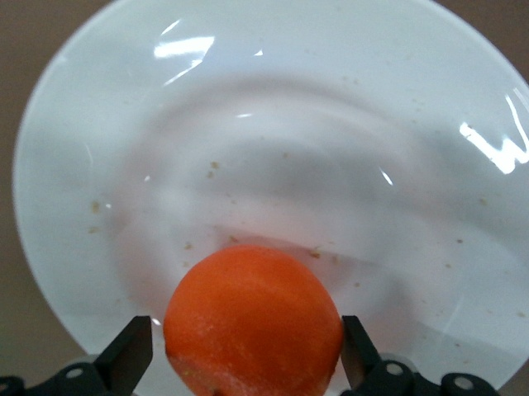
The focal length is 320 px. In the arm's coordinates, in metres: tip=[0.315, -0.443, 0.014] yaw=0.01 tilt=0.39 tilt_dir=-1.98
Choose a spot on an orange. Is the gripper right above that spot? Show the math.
Orange: at (252, 323)
Spot straight below the gripper: (254, 296)
Gap right in the image ≈ 0.010 m
Gap up in the image ≈ 0.033 m (measured in the arm's xy plane; from this camera angle, the point appears below the landing spot)
Image right, in the arm's axes = (cos(yaw), sin(yaw)) = (cos(0.01), sin(0.01)) = (1.000, 0.010)
Image up, in the arm's axes = (-sin(yaw), cos(yaw)) = (-0.010, 1.000)
Move = gap right × image right + gap up × image up = 0.010 × (1.000, 0.010) + 0.033 × (-0.010, 1.000) = (0.010, 0.033) m
Goal = tip + move = (0.315, -0.443) + (0.010, 0.033) = (0.325, -0.410) m
Length of the move = √(0.010² + 0.033²) = 0.034 m
Lined up (within 0.02 m)? 0.034 ≥ 0.02, so no
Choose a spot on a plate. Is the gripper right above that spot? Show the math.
Plate: at (345, 135)
Spot straight below the gripper: (254, 296)
Gap right in the image ≈ 0.042 m
Gap up in the image ≈ 0.093 m
Image right, in the arm's axes = (cos(yaw), sin(yaw)) = (cos(0.01), sin(0.01)) = (1.000, 0.010)
Image up, in the arm's axes = (-sin(yaw), cos(yaw)) = (-0.010, 1.000)
Move = gap right × image right + gap up × image up = 0.042 × (1.000, 0.010) + 0.093 × (-0.010, 1.000) = (0.041, 0.093) m
Goal = tip + move = (0.315, -0.443) + (0.041, 0.093) = (0.356, -0.350) m
Length of the move = √(0.041² + 0.093²) = 0.102 m
Lined up (within 0.02 m)? 0.102 ≥ 0.02, so no
